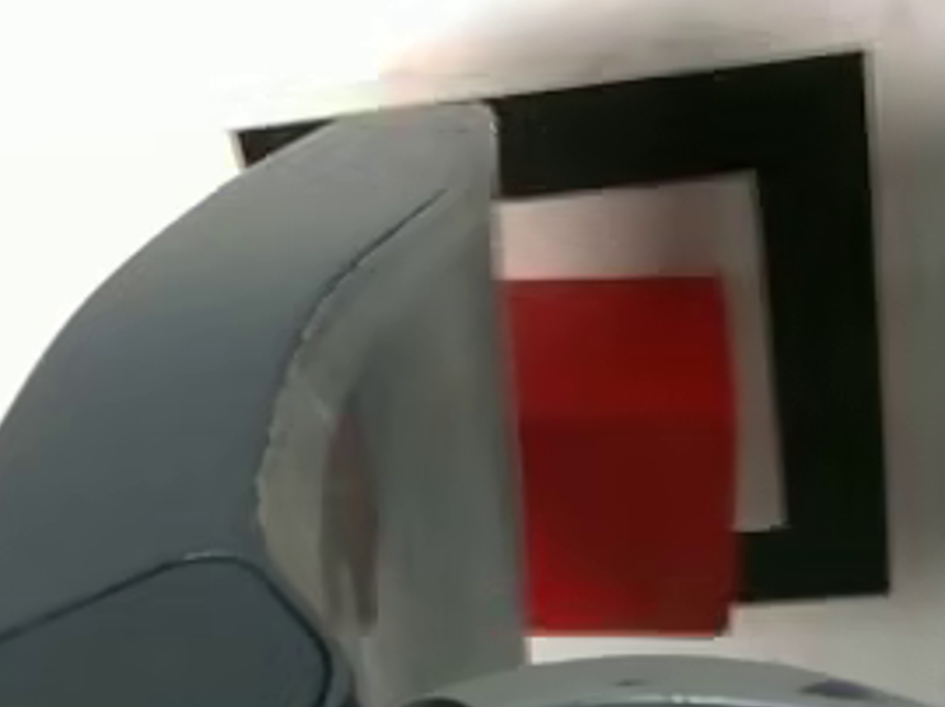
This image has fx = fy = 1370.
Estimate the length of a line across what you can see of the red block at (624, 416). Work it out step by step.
True span ≈ 5.4 cm
Endpoints: (614, 281), (641, 630)
Span in the image = sqrt((641 - 614)^2 + (630 - 281)^2) = 350 px
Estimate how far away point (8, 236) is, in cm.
22.8
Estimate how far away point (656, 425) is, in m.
0.188
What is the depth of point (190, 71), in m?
0.211
